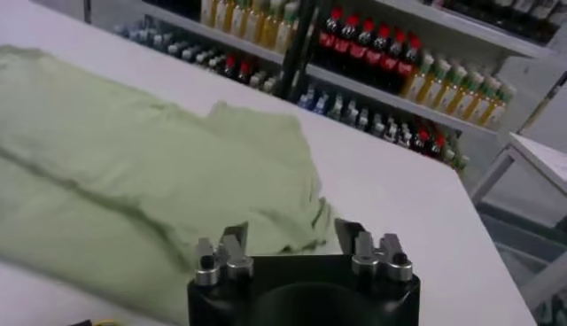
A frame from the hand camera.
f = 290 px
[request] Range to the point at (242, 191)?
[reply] 37.7 centimeters
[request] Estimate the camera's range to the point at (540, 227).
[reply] 208.5 centimeters
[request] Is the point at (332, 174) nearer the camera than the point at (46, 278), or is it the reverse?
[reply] the point at (46, 278)
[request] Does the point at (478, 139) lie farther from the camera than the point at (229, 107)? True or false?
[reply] true
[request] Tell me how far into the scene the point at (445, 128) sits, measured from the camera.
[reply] 148.9 centimeters
